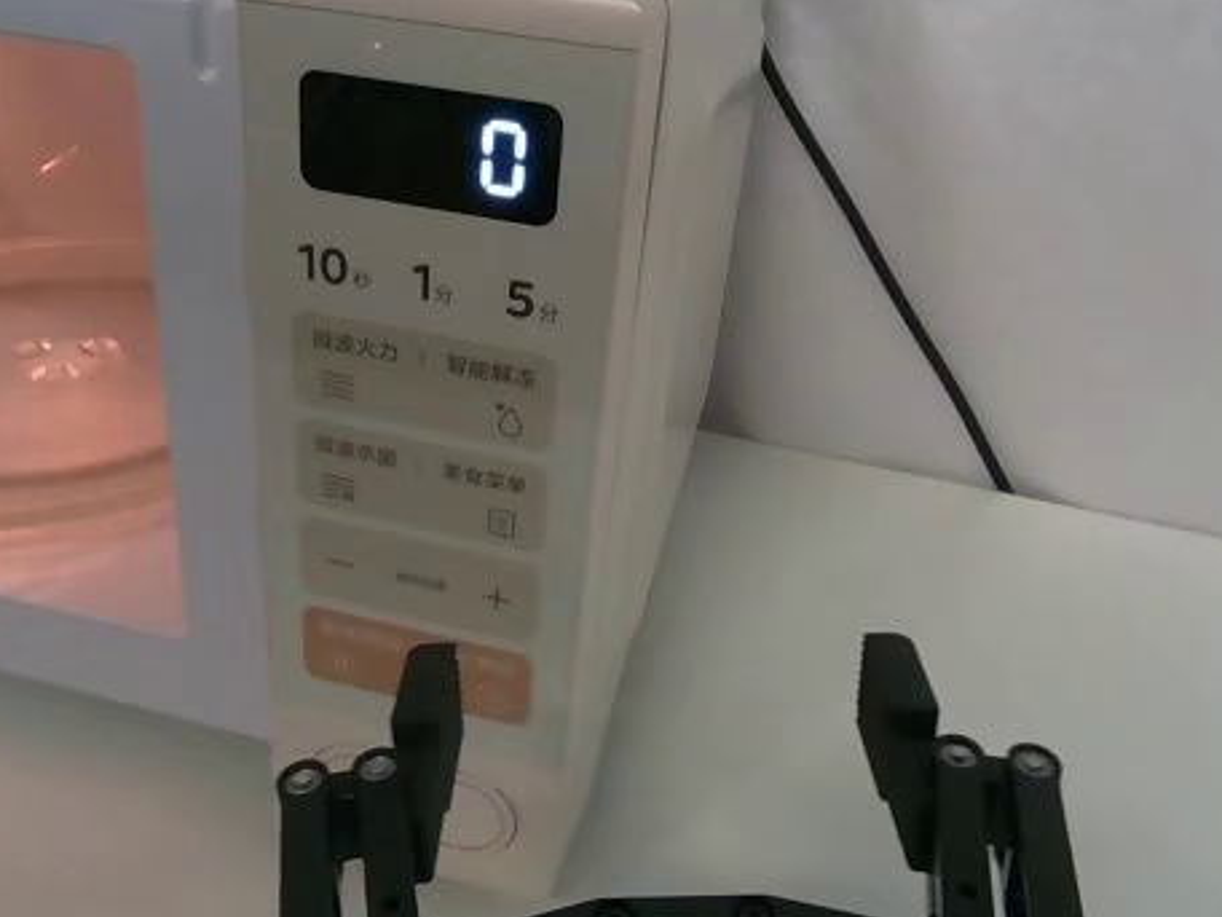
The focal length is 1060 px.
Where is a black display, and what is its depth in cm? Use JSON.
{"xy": [381, 140], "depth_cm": 20.4}
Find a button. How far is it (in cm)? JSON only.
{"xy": [400, 572], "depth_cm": 24.6}
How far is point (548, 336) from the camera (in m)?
0.21
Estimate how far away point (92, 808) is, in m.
0.31
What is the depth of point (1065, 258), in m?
0.47
